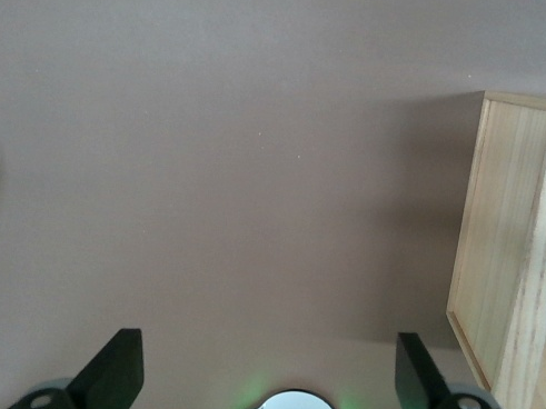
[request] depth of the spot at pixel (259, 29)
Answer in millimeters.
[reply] 590 millimetres.
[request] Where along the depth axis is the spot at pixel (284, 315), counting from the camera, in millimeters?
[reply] 712 millimetres.
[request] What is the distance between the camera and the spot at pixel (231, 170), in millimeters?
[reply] 654 millimetres.
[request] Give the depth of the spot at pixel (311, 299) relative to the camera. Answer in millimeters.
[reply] 697 millimetres.
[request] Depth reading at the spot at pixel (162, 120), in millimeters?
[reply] 647 millimetres.
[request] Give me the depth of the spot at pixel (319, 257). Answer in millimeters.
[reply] 674 millimetres.
